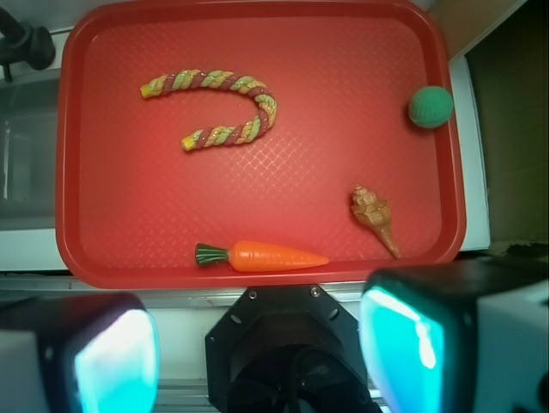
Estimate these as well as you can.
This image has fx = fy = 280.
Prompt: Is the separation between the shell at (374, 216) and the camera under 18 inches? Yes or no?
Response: yes

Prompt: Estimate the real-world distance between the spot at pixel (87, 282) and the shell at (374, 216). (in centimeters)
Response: 28.6 centimeters

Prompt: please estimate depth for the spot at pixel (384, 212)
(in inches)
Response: 10.5 inches

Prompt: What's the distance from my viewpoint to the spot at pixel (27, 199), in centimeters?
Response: 28.8 centimeters

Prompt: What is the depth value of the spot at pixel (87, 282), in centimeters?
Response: 27.1 centimeters

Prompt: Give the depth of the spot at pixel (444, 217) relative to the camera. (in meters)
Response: 0.288 meters

